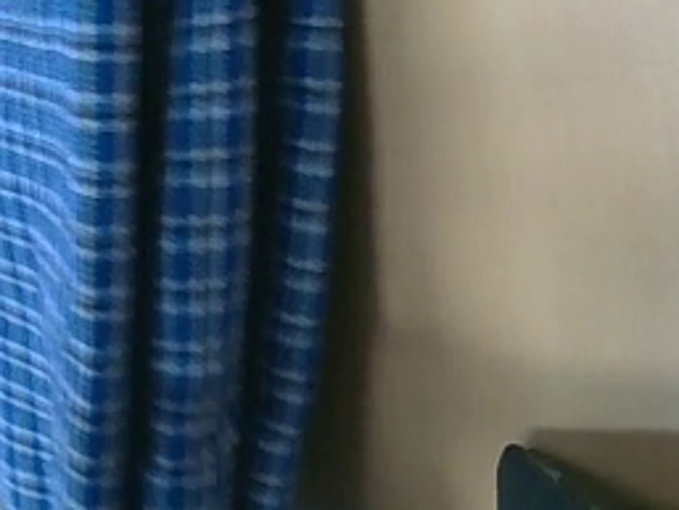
Operator: What's the extra depth of the spot at pixel (336, 342) beyond the spot at pixel (297, 30)?
Robot: 1.3 inches.
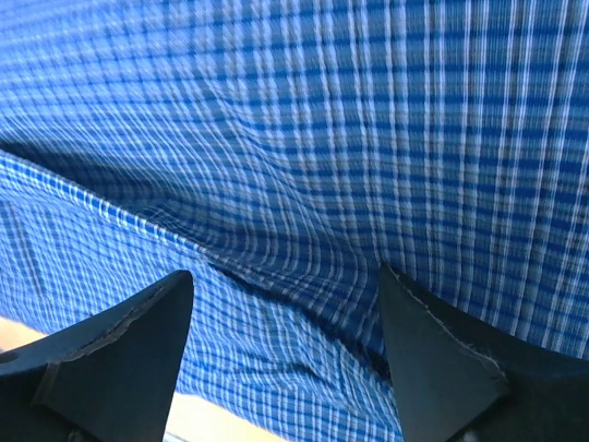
Operator: What's the extra depth of the spot at pixel (232, 96) beyond the spot at pixel (387, 59)?
Robot: 0.9 inches.
